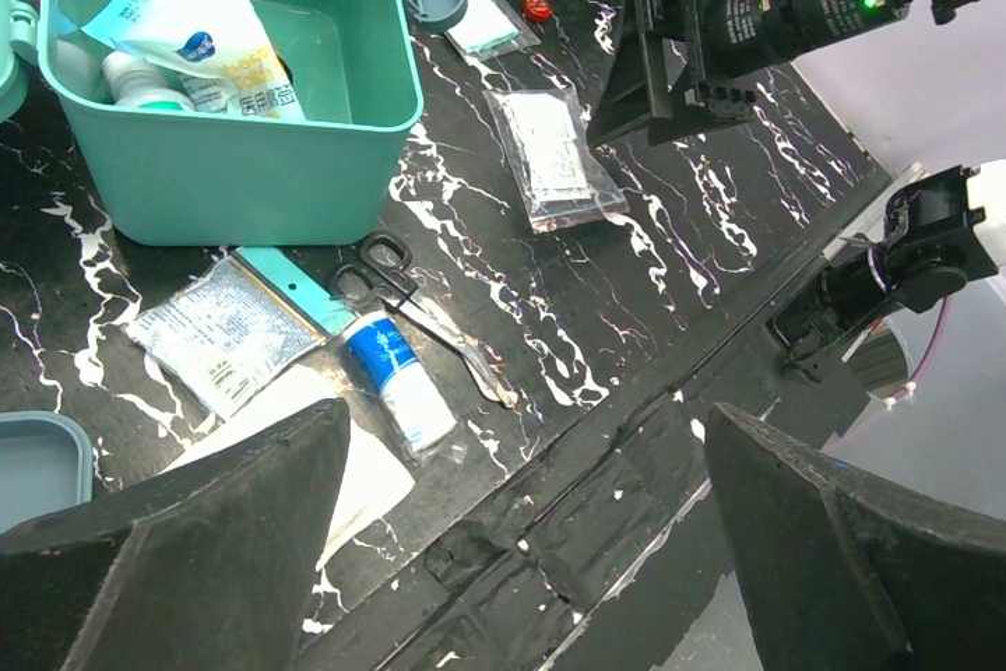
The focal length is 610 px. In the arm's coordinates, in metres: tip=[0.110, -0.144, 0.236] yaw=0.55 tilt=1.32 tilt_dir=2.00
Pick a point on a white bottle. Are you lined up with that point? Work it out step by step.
White bottle: pixel (136, 77)
Going straight down, the gripper lands at: (363, 519)
Gap right in the picture ~ -0.157 m
Gap up in the picture ~ 0.223 m
Picture right, in the arm's axes = (cos(yaw), sin(yaw)) = (cos(0.55), sin(0.55)) = (0.853, 0.523)
Picture up, in the arm's axes = (-sin(yaw), cos(yaw)) = (-0.523, 0.853)
Move = gap right * picture right + gap up * picture up = -0.157 * (0.853, 0.523) + 0.223 * (-0.523, 0.853) = (-0.251, 0.108) m
Goal = tip + move = (0.110, -0.144) + (-0.251, 0.108) = (-0.141, -0.036) m
Length of the move = sqrt((-0.251)**2 + 0.108**2) = 0.273 m
Lined up (within 0.02 m)? 0.273 >= 0.02, so no
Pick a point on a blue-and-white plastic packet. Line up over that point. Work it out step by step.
Blue-and-white plastic packet: pixel (201, 38)
Going straight down, the gripper lands at: (363, 519)
Gap right in the picture ~ -0.123 m
Gap up in the picture ~ 0.227 m
Picture right, in the arm's axes = (cos(yaw), sin(yaw)) = (cos(0.55), sin(0.55)) = (0.853, 0.523)
Picture up, in the arm's axes = (-sin(yaw), cos(yaw)) = (-0.523, 0.853)
Move = gap right * picture right + gap up * picture up = -0.123 * (0.853, 0.523) + 0.227 * (-0.523, 0.853) = (-0.224, 0.129) m
Goal = tip + move = (0.110, -0.144) + (-0.224, 0.129) = (-0.114, -0.015) m
Length of the move = sqrt((-0.224)**2 + 0.129**2) = 0.258 m
Lined up to begin with (within 0.02 m)? 0.258 >= 0.02, so no
